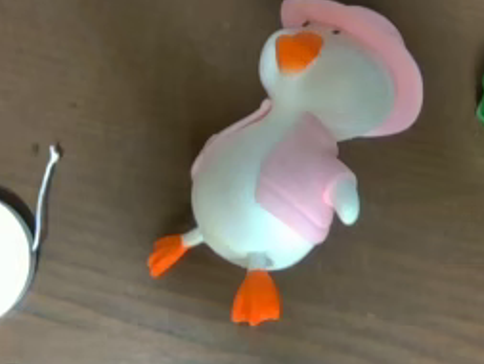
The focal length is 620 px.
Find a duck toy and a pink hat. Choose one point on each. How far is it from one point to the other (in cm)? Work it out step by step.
Duck toy: at (272, 190), depth ≈ 20.8 cm
Pink hat: at (366, 25), depth ≈ 22.5 cm
Gap across the image ≈ 6.7 cm
Depth gap = 22.5 - 20.8 = 1.7 cm
Total distance = √(gap across the image² + depth gap²) = √(6.7² + 1.7²) = 6.9 cm
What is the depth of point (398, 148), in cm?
26.9
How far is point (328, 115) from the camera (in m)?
0.225
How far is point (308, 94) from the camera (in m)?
0.223
